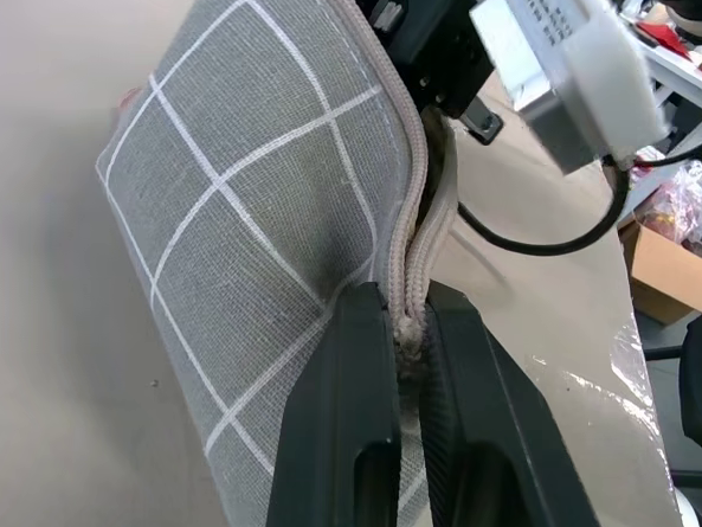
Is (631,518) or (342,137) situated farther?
(631,518)

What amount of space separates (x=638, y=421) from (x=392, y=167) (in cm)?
18.8

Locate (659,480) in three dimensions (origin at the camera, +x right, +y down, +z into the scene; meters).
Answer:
(0.130, 0.092, 0.195)

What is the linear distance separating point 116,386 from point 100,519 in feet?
0.112

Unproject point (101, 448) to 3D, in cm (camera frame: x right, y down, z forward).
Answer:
(-6.6, 4.9, 12.3)

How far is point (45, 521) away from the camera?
11.1cm

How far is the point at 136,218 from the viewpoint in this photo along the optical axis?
0.135 metres

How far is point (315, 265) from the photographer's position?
0.112 m

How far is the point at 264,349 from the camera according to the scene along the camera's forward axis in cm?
10.7

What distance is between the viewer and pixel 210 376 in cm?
11.6

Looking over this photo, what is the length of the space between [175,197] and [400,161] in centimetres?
6.0

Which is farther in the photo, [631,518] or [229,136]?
[631,518]

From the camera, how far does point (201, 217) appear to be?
0.386 feet

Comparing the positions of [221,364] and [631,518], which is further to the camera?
[631,518]

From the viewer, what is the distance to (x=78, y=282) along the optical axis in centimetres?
14.9

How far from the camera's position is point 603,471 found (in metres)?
0.192

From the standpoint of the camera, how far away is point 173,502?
4.73 inches

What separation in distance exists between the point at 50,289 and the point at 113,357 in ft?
0.102

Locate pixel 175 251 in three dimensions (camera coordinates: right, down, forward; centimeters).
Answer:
(-4.6, -0.3, 12.1)

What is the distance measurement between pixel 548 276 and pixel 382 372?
0.217 metres

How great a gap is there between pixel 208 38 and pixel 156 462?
11.4 centimetres
